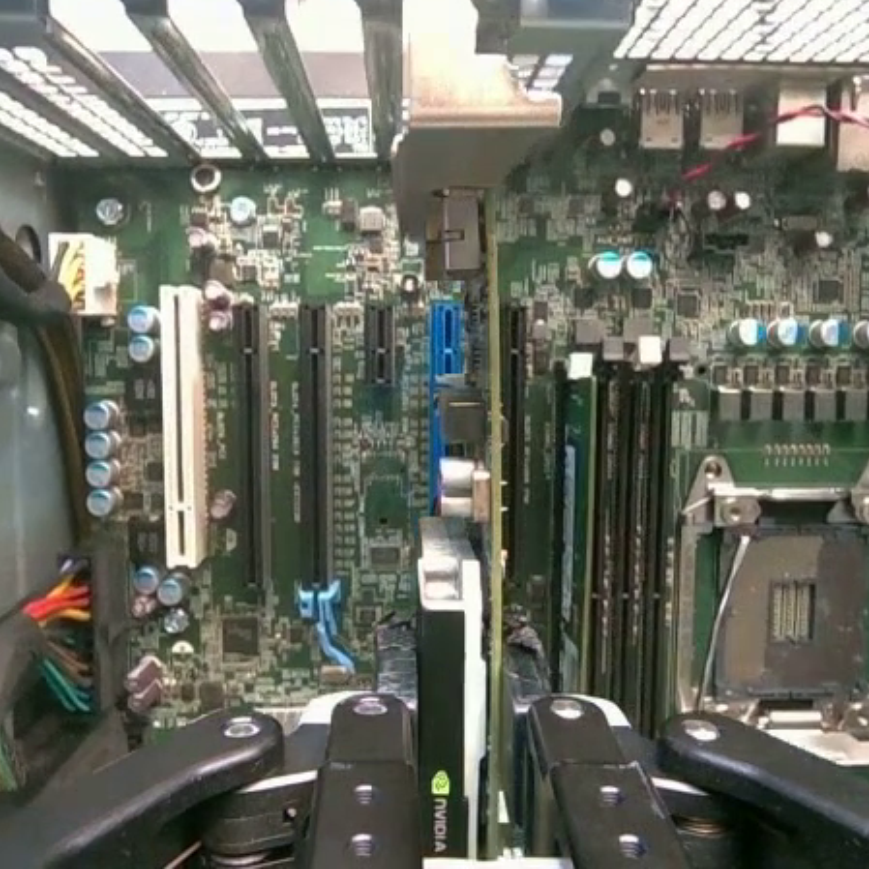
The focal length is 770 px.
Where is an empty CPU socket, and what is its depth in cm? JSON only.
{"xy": [786, 608], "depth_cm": 25.2}
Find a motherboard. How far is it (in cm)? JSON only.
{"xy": [362, 502], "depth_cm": 24.8}
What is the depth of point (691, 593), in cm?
25.0
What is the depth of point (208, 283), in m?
0.23
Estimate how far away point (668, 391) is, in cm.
24.1
